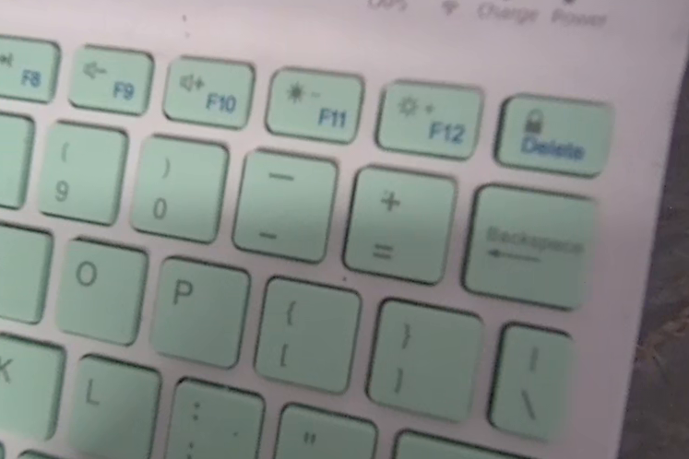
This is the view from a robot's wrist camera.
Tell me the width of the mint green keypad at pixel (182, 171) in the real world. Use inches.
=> 0.6 inches.
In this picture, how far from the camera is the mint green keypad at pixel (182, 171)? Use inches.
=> 4.0 inches.
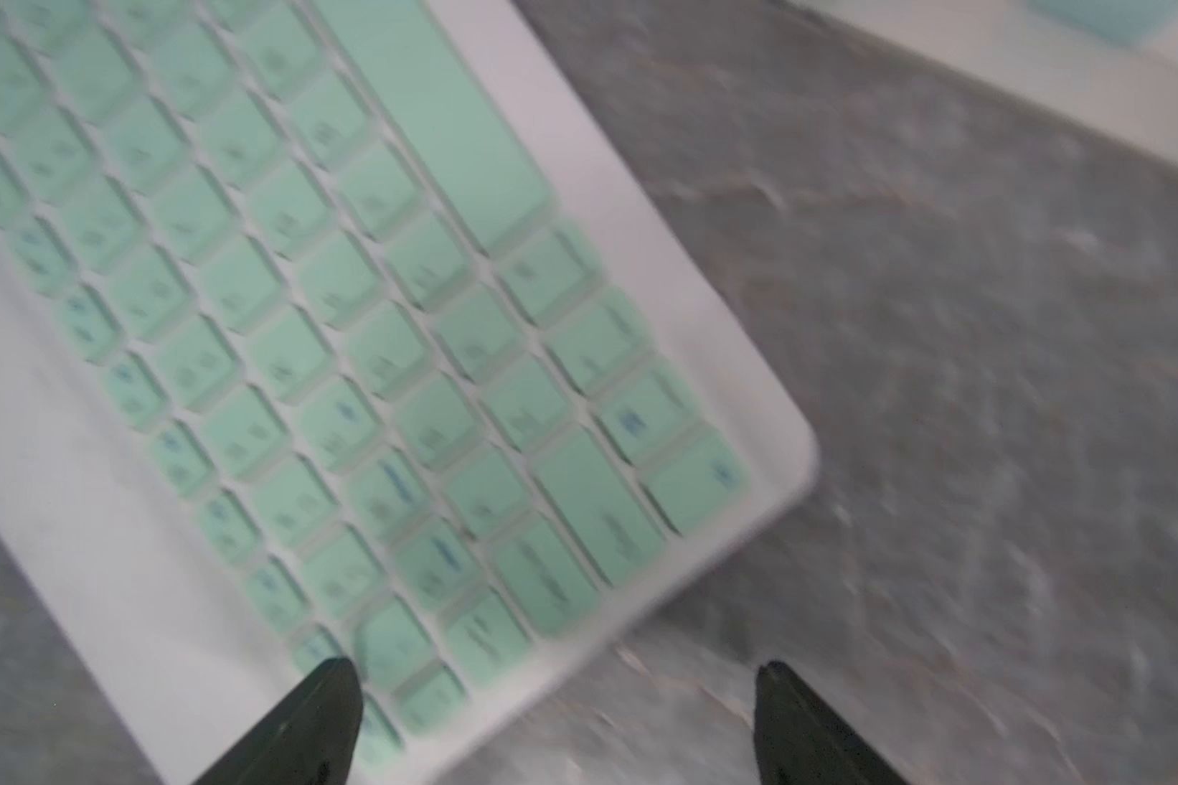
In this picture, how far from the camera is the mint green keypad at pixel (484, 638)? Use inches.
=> 4.1 inches.
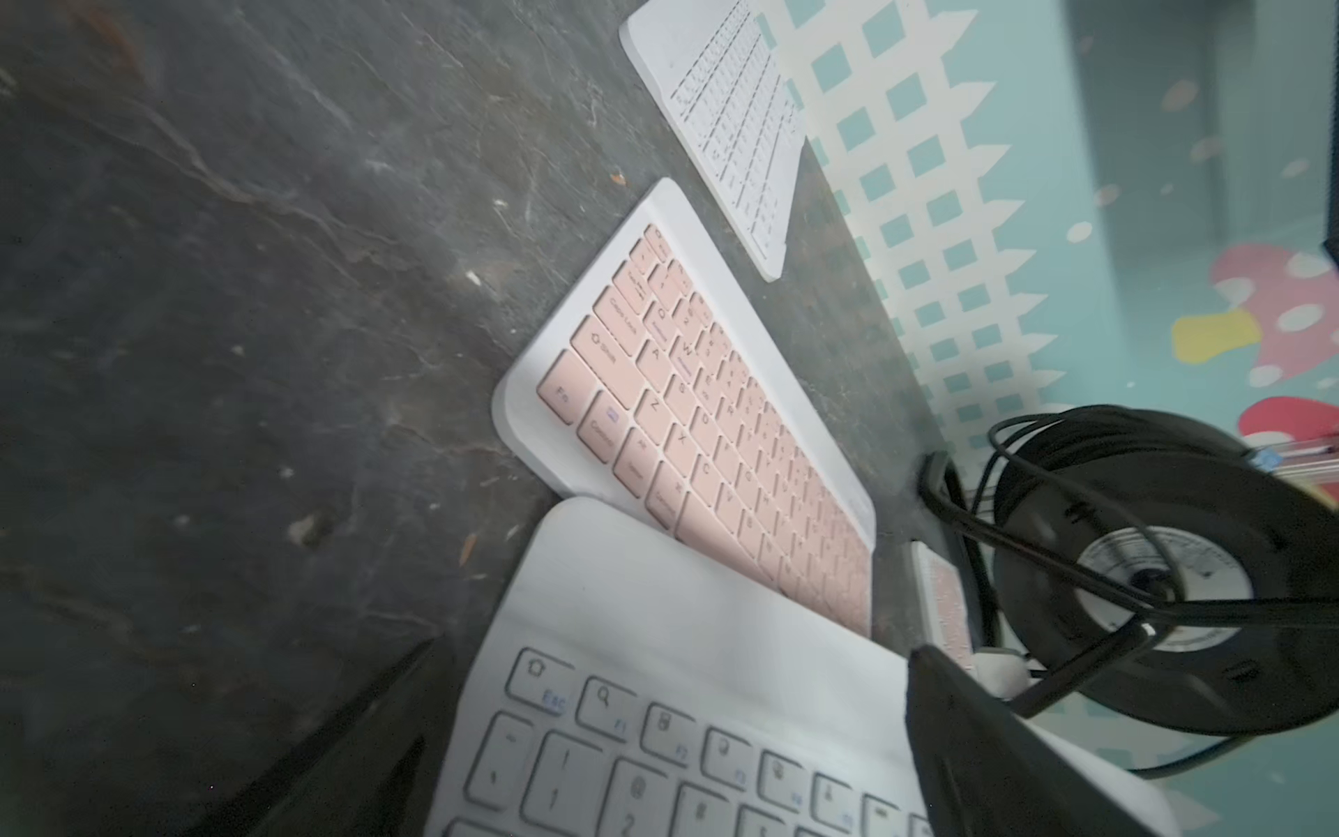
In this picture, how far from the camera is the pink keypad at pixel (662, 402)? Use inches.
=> 6.7 inches.
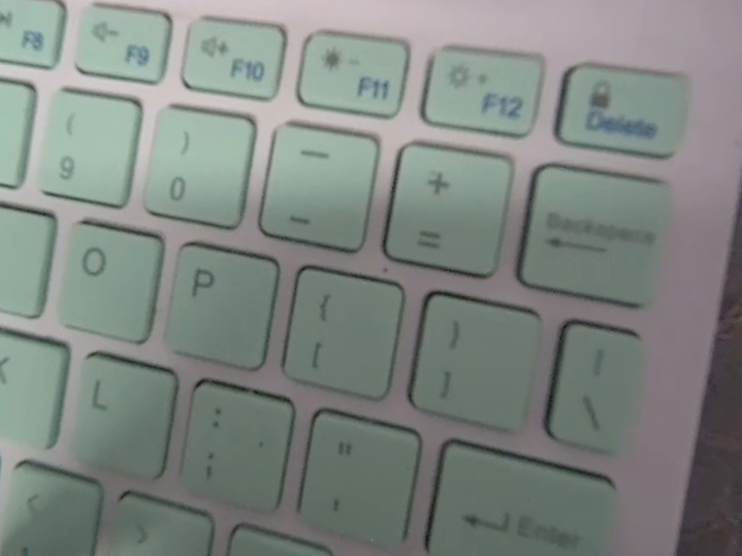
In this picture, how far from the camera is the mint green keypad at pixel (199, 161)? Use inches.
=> 3.9 inches.
